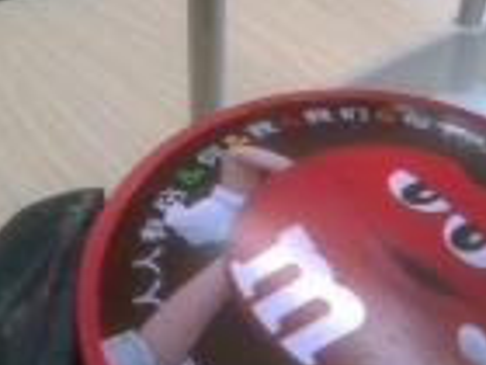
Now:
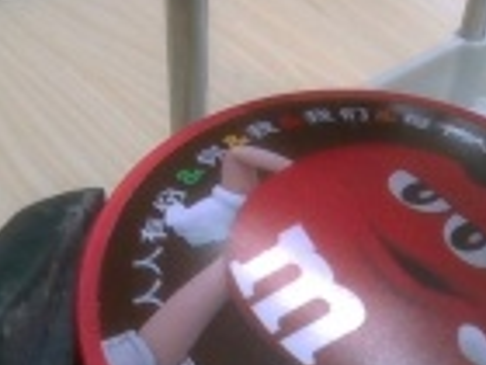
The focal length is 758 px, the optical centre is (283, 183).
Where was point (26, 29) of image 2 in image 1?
[47, 23]
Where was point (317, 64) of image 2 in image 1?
[324, 57]
